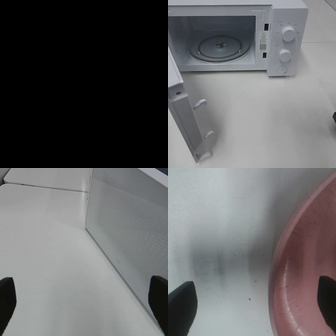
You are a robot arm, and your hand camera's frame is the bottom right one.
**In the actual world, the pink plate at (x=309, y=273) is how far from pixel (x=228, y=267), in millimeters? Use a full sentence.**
The pink plate at (x=309, y=273) and pixel (x=228, y=267) sit about 69 millimeters from each other.

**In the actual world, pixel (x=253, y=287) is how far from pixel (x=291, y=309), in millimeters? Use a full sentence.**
Pixel (x=253, y=287) and pixel (x=291, y=309) sit about 37 millimeters from each other.

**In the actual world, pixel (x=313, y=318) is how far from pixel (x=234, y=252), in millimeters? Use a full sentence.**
Pixel (x=313, y=318) and pixel (x=234, y=252) sit about 92 millimeters from each other.

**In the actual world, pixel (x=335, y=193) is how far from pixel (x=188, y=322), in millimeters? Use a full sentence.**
Pixel (x=335, y=193) and pixel (x=188, y=322) sit about 134 millimeters from each other.

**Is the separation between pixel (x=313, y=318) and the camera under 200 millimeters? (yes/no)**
Yes.

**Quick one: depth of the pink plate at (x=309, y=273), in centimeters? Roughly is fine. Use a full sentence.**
In camera coordinates, the pink plate at (x=309, y=273) has a depth of 15 centimeters.

